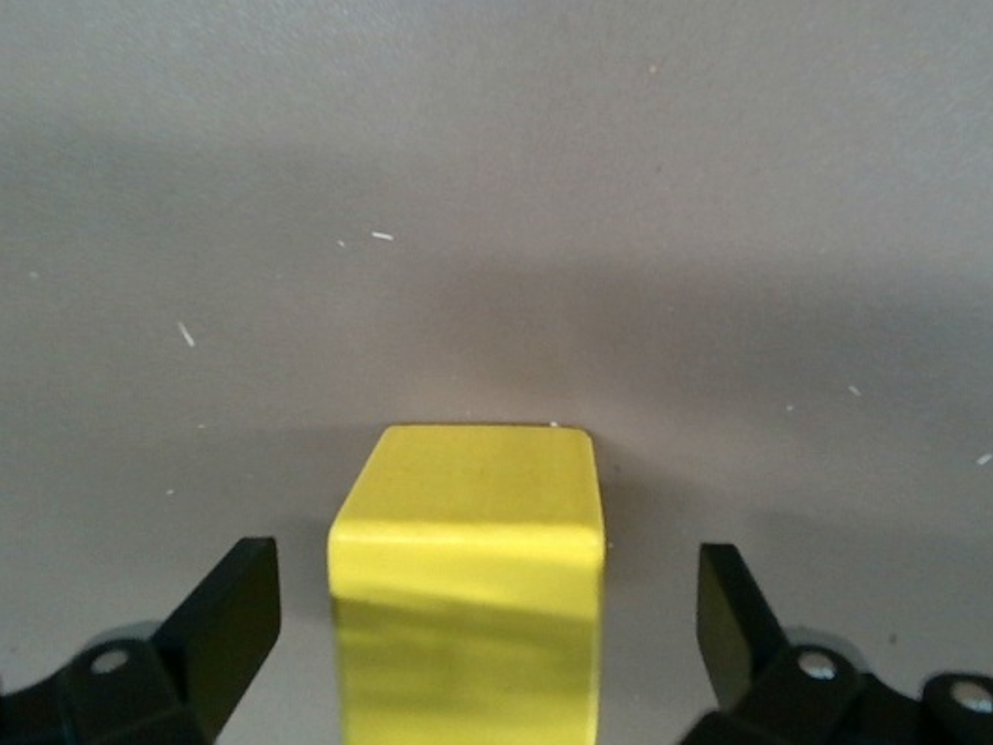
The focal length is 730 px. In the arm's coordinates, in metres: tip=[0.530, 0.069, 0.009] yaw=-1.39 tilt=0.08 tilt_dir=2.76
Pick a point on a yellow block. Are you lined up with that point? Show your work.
Yellow block: at (466, 533)
Where the gripper would land: (495, 561)
Gap right in the picture ≈ -0.002 m
Gap up in the picture ≈ 0.023 m
Picture right, in the arm's axes = (cos(yaw), sin(yaw)) = (cos(-1.39), sin(-1.39)) = (0.180, -0.984)
Picture up, in the arm's axes = (-sin(yaw), cos(yaw)) = (0.984, 0.180)
Move = gap right × picture right + gap up × picture up = -0.002 × (0.180, -0.984) + 0.023 × (0.984, 0.180) = (0.022, 0.006) m
Target = tip + move = (0.530, 0.069) + (0.022, 0.006) = (0.552, 0.075) m
Length of the move = √(0.022² + 0.006²) = 0.023 m
Lined up (within 0.02 m)? 0.023 ≥ 0.02, so no
